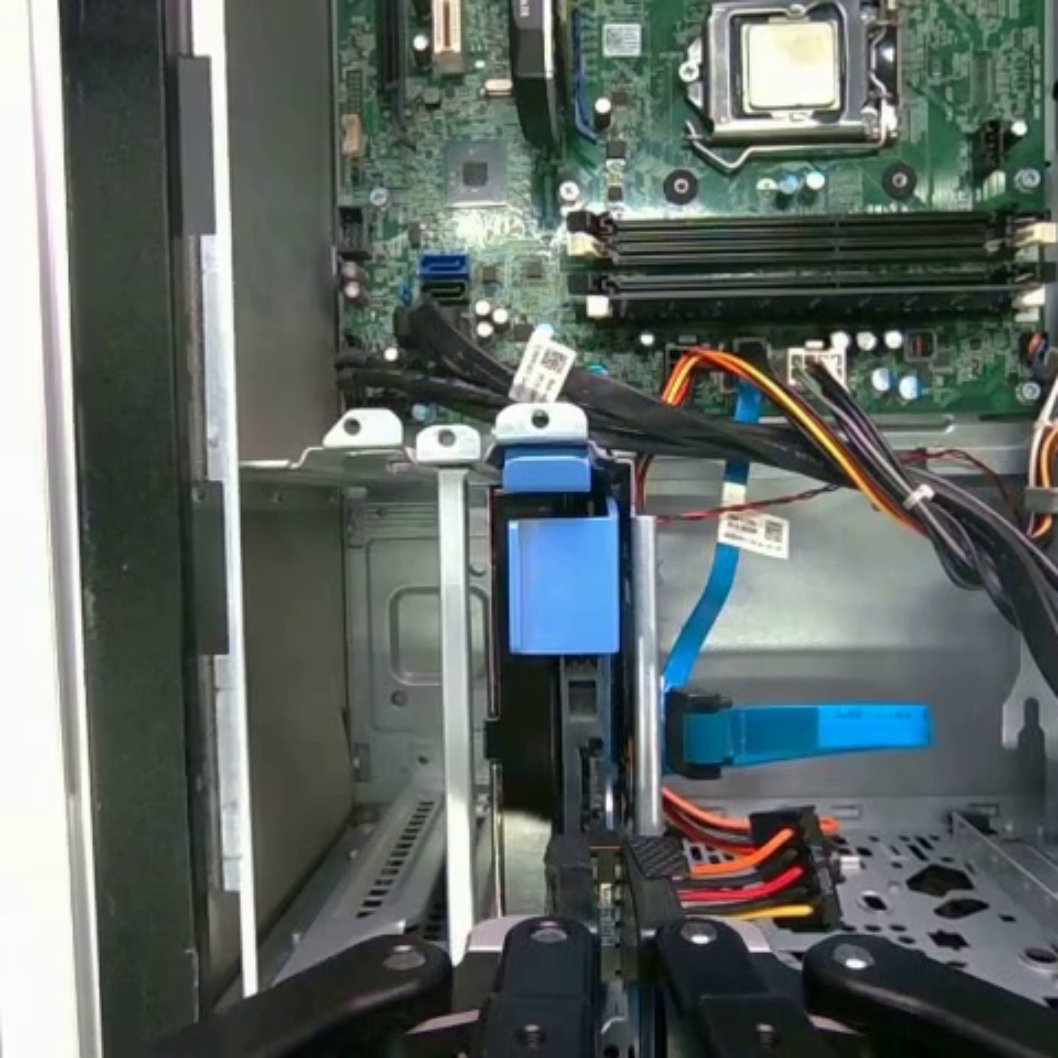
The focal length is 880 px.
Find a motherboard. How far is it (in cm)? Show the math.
Position in the image: (638, 177)
Opposite edges: (340, 207), (1045, 207)
Apparent size = 1045 - 340 = 705 px
True size ~ 24.3 cm
Depth = focal length * true size / apparent size = 880 * 24.3 / 705 = 30.3 cm
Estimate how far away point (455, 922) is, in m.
0.174
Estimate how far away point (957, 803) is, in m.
0.325
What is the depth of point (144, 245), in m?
0.152
